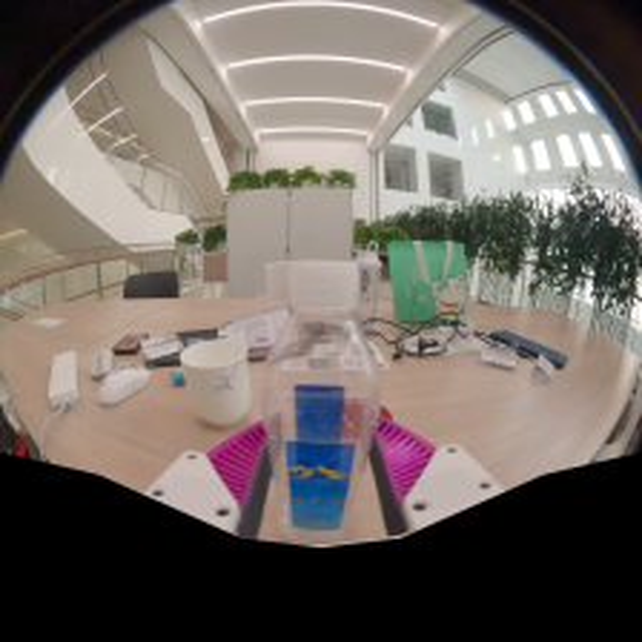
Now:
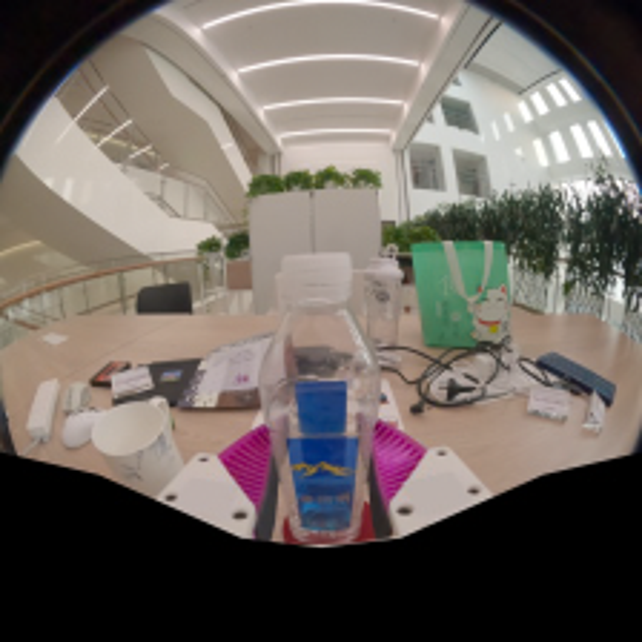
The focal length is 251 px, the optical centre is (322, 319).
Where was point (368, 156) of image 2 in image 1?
[343, 155]
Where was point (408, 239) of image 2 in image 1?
[379, 237]
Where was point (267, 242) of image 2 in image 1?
[244, 236]
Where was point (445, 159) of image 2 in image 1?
[420, 161]
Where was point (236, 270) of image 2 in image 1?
[212, 263]
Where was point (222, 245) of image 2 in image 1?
[199, 237]
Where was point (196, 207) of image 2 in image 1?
[172, 200]
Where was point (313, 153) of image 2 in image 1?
[289, 150]
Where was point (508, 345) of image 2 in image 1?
[464, 321]
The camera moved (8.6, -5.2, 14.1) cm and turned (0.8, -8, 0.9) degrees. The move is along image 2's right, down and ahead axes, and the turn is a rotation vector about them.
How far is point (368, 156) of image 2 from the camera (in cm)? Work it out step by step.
Match in image 1: (343, 155)
Lens distortion: too large to triangulate
Depth ≈ 616.6 cm
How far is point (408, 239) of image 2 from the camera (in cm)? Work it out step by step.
Match in image 1: (379, 237)
Lens distortion: too large to triangulate
Depth ≈ 266.0 cm
